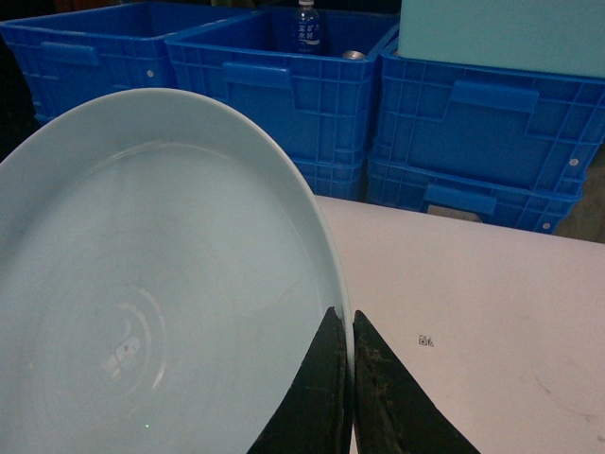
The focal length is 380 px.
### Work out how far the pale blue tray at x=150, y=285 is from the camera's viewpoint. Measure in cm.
Around 13.6 cm

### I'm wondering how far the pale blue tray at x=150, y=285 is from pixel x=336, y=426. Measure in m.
Around 0.094 m

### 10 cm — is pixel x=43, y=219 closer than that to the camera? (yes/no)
No

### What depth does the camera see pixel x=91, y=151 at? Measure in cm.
Around 14.3 cm

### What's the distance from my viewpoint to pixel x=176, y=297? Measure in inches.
Around 5.1 in

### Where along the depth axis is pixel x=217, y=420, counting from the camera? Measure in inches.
Around 4.4 in

